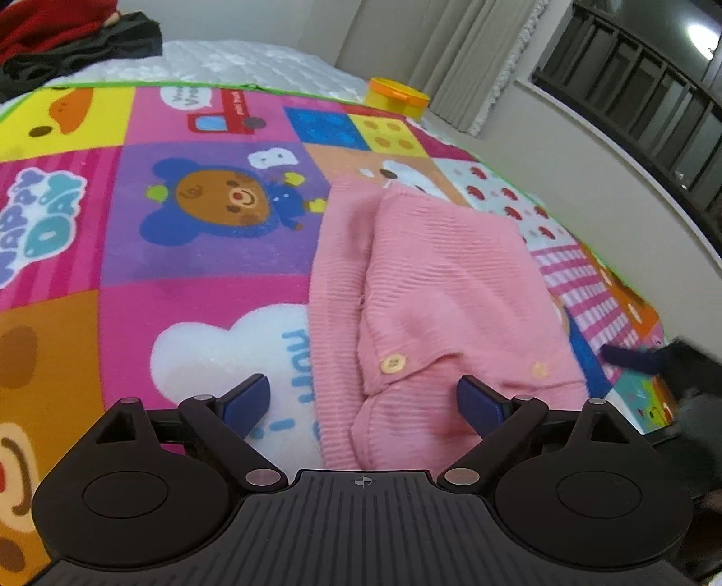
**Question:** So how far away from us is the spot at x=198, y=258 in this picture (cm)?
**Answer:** ~19.3 centimeters

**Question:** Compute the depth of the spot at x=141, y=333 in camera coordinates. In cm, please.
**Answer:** ~14.6 centimeters

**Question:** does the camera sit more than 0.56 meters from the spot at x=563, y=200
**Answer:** yes

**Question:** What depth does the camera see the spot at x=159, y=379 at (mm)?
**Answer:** ~136 millimeters

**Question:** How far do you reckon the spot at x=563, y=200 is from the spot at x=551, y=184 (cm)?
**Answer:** ~8.5 centimeters

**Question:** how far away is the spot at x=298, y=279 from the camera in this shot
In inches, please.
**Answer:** ~8.5 inches

